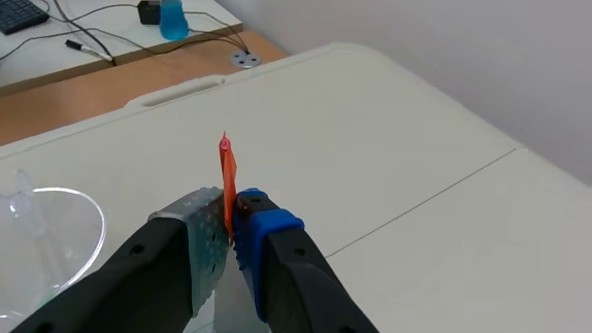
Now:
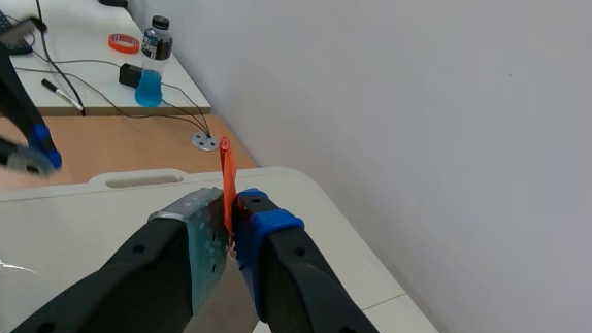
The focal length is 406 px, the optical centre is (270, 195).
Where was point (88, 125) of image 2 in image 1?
[121, 73]
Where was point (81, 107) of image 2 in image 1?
[110, 57]
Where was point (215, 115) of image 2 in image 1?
[248, 30]
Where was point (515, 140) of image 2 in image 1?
out of view
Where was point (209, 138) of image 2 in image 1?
[248, 54]
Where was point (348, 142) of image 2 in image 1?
[405, 1]
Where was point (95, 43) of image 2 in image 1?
out of view
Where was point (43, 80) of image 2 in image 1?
[67, 42]
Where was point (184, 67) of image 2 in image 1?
out of view
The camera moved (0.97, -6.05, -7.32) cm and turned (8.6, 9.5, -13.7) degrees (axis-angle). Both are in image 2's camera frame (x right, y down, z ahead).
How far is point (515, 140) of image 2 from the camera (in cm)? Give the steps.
In image 1: out of view, so can't triangulate
Depth by eye ≈ 53.3 cm
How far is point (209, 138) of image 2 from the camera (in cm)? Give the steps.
In image 1: (248, 54)
Lens distortion: small
Corrected for the turn = (248, 54) rotated by (-8.6, -9.5, 13.7) degrees = (209, 108)
Parallax in y = 108 - 138 = -30 px
Pixels from centre = 108 - 195 = -87 px
Depth = (focal length * move down - pixels from centre * move ahead) / parallax = (406 * (-6.05) - (-87) * (-7.32)) / (-30) = (-2456.3 - 636.84) / (-30) = -3093.14 / (-30) = 103.1 cm
